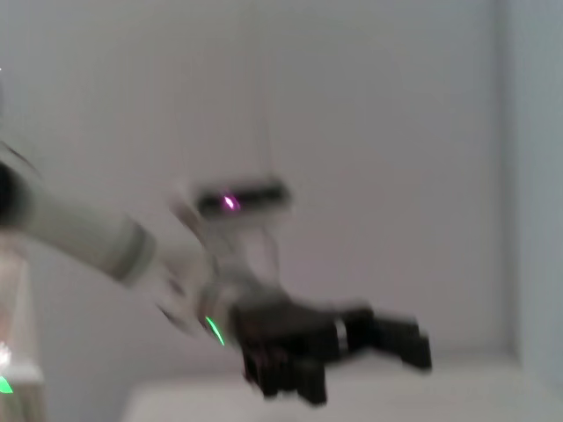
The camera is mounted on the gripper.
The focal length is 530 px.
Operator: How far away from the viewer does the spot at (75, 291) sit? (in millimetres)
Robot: 778 mm
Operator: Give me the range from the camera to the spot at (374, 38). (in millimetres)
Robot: 739 mm
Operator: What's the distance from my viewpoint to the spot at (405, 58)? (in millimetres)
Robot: 748 mm
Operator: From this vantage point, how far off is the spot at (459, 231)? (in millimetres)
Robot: 797 mm
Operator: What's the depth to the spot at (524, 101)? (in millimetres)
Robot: 720 mm
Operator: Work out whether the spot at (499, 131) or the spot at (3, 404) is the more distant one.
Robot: the spot at (3, 404)
